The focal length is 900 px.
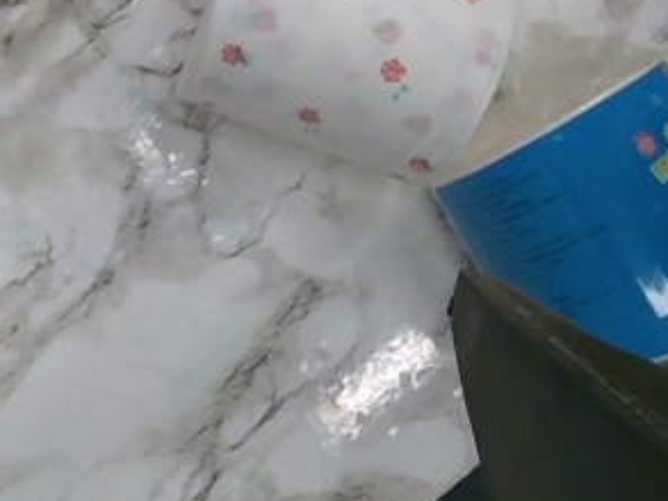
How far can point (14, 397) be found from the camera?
379 millimetres

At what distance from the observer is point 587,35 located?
0.482m

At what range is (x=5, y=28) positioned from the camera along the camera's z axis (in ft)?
1.286

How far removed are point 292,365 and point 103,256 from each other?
10.0 centimetres

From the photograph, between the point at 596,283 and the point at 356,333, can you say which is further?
the point at 356,333

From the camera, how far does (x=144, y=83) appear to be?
409 mm

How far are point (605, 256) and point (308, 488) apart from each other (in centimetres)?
16.7

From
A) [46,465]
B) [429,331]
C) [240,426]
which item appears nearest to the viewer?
[46,465]

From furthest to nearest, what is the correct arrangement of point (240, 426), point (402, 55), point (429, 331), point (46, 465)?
1. point (429, 331)
2. point (240, 426)
3. point (46, 465)
4. point (402, 55)

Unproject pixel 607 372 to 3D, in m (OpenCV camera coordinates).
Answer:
(0.030, 0.013, 0.102)

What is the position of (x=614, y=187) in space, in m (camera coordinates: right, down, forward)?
(0.107, -0.025, 0.355)

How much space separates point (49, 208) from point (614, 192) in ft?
0.780

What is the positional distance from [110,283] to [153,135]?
7.1cm

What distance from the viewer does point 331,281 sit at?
42.7cm

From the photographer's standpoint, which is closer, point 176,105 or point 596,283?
point 596,283

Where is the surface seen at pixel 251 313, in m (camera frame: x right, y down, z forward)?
(-0.038, 0.028, 0.414)

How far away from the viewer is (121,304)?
0.397 meters

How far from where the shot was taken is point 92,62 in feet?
1.320

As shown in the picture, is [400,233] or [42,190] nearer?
[42,190]

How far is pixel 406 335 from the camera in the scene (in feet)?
1.427

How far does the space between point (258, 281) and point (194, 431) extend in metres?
0.073

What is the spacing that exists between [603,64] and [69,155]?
282 millimetres

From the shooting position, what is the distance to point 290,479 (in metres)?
0.412
